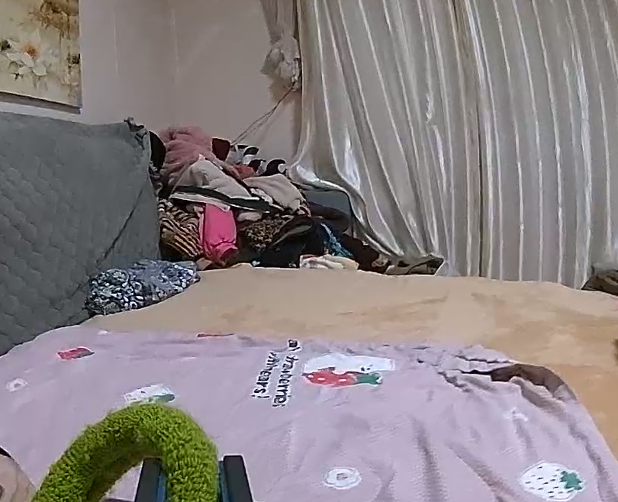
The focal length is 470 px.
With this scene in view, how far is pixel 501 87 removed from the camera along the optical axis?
7.930ft

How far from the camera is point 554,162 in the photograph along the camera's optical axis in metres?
2.452

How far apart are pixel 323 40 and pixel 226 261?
149.3cm

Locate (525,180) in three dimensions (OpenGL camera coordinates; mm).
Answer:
(1246, 448, -2469)

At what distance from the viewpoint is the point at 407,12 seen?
2425 millimetres

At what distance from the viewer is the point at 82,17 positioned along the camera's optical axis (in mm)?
1646

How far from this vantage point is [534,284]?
1421mm

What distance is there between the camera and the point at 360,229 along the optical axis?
8.309ft

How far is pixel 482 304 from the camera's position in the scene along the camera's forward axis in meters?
1.170

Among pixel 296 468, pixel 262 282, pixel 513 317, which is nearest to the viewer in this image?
pixel 296 468

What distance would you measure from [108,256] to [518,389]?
116.6 cm

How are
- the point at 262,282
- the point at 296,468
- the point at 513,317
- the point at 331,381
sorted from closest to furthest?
the point at 296,468 → the point at 331,381 → the point at 513,317 → the point at 262,282

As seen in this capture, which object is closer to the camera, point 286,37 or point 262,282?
point 262,282

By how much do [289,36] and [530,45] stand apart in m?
1.419

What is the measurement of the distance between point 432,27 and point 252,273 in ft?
6.162

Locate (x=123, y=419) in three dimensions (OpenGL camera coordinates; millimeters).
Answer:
(-51, -47, -117)

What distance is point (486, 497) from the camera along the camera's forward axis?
15.27 inches

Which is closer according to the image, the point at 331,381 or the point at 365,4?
the point at 331,381

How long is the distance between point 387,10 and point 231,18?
918 mm

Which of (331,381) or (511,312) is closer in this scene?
(331,381)

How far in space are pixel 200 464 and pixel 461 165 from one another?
2.610m

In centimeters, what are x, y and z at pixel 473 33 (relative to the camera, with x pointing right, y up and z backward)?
(99.0, 126.3, -236.8)

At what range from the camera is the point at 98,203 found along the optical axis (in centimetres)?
133.1
